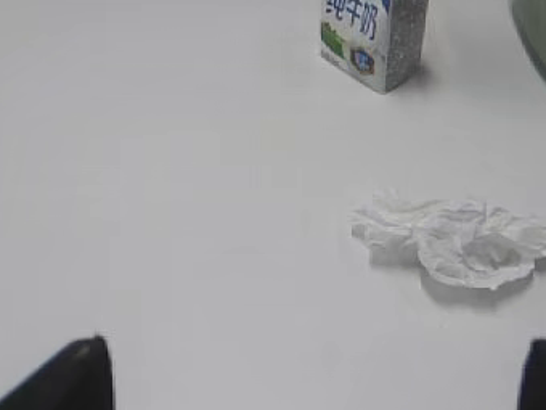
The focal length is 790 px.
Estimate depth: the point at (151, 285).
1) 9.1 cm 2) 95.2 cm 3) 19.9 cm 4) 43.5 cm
4)
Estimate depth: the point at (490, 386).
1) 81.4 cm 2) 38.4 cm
2)
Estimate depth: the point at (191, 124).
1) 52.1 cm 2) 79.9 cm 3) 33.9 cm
1)
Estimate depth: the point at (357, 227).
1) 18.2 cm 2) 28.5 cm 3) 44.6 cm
3)
